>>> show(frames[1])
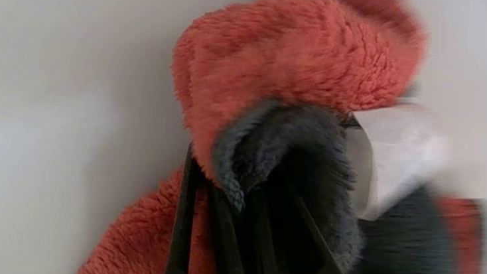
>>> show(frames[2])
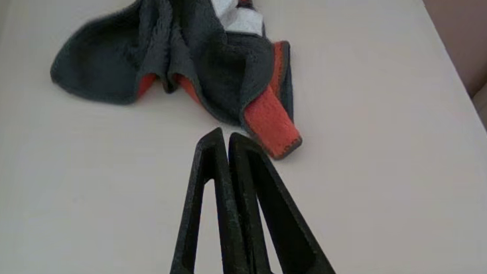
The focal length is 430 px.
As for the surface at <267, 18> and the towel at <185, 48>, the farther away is the surface at <267, 18>.
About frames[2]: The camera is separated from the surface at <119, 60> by 335 mm.
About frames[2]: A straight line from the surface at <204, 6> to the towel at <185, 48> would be 34 mm long.
